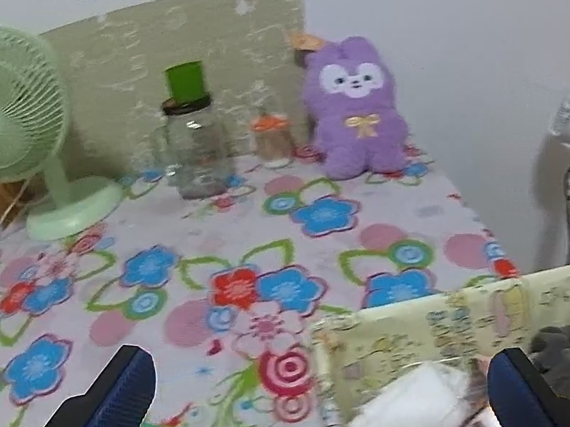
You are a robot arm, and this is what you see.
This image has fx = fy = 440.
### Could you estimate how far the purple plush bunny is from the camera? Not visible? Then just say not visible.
60.1 centimeters

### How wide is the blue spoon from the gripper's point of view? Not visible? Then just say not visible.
not visible

